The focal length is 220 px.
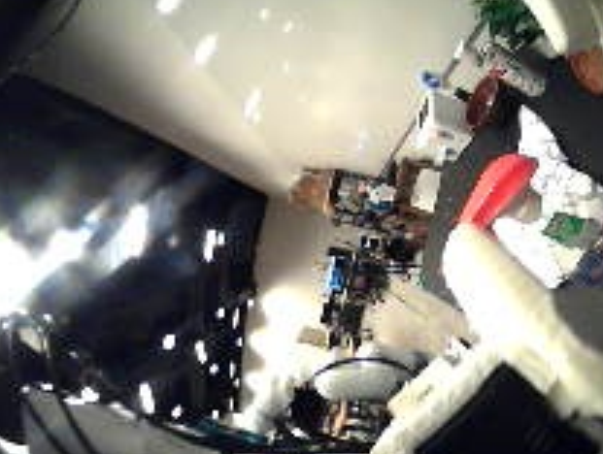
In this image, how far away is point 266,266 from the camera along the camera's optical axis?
6.499 meters

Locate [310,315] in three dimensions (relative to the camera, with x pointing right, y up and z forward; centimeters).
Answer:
(17.4, -242.6, 582.0)

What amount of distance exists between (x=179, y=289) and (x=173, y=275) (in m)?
0.343

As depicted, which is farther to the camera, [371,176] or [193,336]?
[193,336]

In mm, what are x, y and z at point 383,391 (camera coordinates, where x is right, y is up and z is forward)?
(183, -404, 425)

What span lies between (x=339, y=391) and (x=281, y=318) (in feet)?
19.886

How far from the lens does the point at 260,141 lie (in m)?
2.413

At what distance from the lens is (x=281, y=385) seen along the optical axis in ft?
1.755

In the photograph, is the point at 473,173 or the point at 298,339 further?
the point at 298,339

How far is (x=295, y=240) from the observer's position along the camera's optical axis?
6.381m

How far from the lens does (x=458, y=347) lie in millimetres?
503

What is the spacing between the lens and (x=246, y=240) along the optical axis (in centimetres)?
607.8

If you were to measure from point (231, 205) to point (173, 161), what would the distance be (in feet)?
6.404

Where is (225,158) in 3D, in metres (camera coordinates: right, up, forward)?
(-1.221, 1.091, 3.515)

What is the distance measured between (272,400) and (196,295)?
454.1 centimetres

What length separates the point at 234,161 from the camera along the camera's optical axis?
358.4cm

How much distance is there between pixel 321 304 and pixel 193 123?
16.642ft

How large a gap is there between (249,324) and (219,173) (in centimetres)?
431.7

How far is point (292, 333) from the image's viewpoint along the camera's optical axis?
5.848 m

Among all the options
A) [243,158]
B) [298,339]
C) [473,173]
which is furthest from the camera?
[298,339]

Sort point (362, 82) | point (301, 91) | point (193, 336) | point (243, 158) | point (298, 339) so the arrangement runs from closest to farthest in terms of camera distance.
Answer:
point (362, 82) → point (301, 91) → point (243, 158) → point (193, 336) → point (298, 339)

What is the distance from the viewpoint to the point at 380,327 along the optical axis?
3.699 metres

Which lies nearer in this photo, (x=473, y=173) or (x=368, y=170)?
(x=473, y=173)
